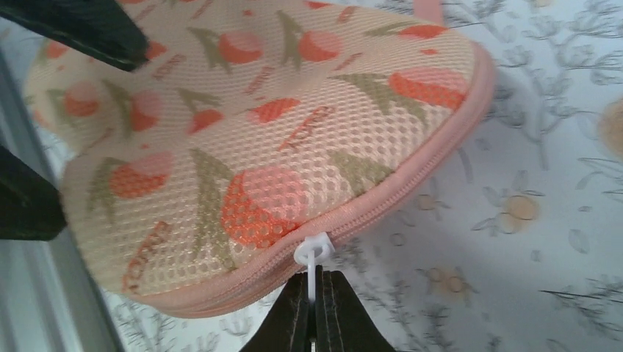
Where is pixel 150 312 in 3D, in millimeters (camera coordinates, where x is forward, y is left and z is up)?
(179, 93, -77)

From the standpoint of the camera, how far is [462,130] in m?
0.100

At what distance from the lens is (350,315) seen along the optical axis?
6.5 centimetres

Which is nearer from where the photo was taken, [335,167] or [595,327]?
[335,167]

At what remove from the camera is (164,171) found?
9.9cm

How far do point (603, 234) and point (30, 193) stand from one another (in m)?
0.224

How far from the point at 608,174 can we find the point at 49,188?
0.230 m

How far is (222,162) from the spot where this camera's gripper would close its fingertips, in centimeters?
4.9

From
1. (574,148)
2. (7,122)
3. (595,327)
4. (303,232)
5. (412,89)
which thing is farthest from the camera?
(7,122)

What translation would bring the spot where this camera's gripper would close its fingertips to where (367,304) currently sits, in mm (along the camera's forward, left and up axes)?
(53, -24, -25)

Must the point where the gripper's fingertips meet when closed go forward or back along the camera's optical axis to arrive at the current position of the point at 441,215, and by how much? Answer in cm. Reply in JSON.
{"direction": "forward", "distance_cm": 5.7}

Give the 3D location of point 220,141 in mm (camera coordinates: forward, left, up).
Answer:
(103, 30, 12)

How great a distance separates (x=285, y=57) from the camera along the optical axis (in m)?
0.170

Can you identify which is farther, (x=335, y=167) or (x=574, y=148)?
(x=574, y=148)

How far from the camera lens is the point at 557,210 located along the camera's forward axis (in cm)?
13.9

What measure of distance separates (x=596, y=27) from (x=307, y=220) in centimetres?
18.9

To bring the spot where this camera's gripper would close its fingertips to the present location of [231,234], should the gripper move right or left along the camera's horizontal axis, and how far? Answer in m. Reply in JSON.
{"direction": "left", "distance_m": 0.023}

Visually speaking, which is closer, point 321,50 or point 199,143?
point 199,143

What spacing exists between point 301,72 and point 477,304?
137 millimetres

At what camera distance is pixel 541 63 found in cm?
16.3

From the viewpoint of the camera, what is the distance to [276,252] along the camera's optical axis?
8.0 centimetres

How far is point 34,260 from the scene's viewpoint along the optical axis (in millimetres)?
216

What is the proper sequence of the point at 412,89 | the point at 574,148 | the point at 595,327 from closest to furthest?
the point at 412,89
the point at 595,327
the point at 574,148

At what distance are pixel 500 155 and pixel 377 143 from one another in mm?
96

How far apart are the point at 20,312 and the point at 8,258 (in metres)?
0.045

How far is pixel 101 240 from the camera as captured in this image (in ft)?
0.303

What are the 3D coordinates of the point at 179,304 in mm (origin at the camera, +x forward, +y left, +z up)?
(81, 35, -33)
